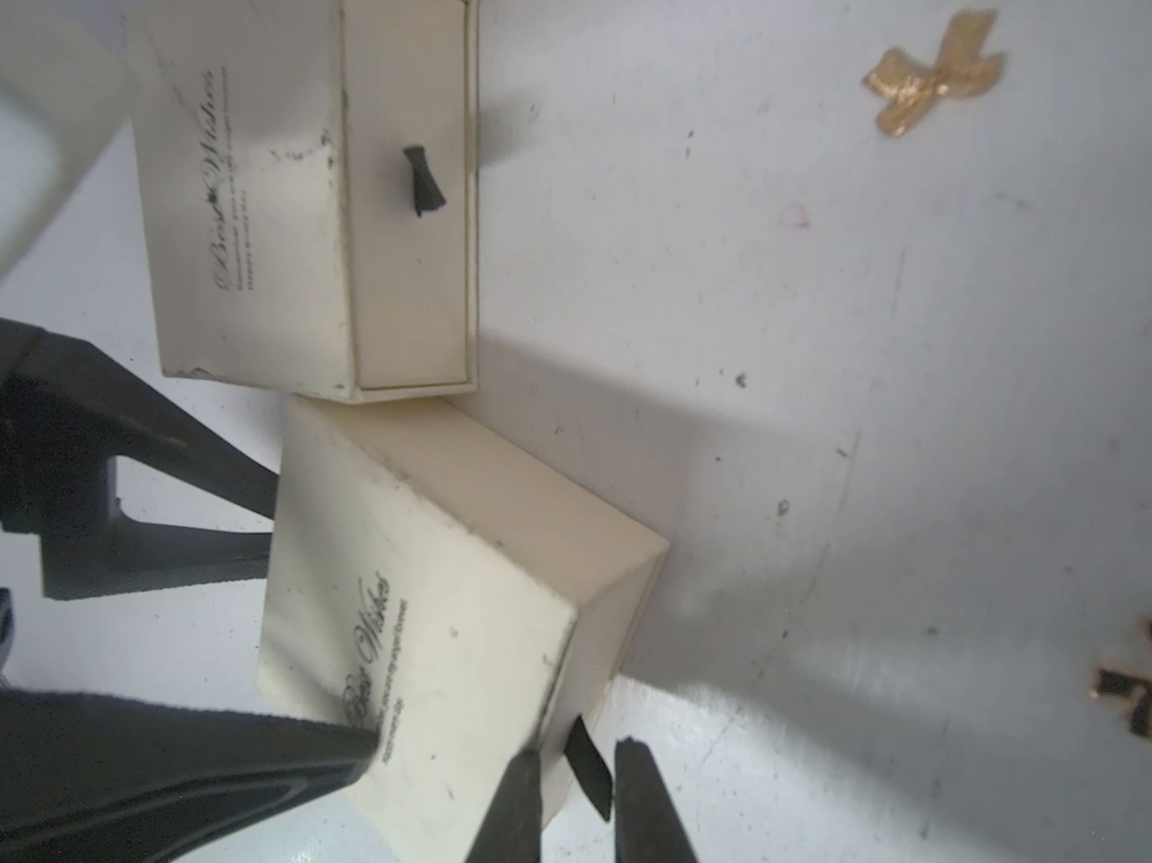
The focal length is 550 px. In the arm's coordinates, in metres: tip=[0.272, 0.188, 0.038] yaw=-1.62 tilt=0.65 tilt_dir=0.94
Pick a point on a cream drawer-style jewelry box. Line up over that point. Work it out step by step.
Cream drawer-style jewelry box: at (301, 59)
Where the gripper would land: (583, 733)
Gap right in the image ≈ -0.049 m
Gap up in the image ≈ 0.117 m
Image right, in the arm's axes = (cos(yaw), sin(yaw)) = (cos(-1.62), sin(-1.62)) = (-0.049, -0.999)
Image up, in the arm's axes = (-sin(yaw), cos(yaw)) = (0.999, -0.049)
Move = gap right × image right + gap up × image up = -0.049 × (-0.049, -0.999) + 0.117 × (0.999, -0.049) = (0.119, 0.043) m
Target = tip + move = (0.272, 0.188) + (0.119, 0.043) = (0.391, 0.231) m
Length of the move = √(0.119² + 0.043²) = 0.127 m
Lined up to begin with (within 0.02 m)? 0.127 ≥ 0.02, so no
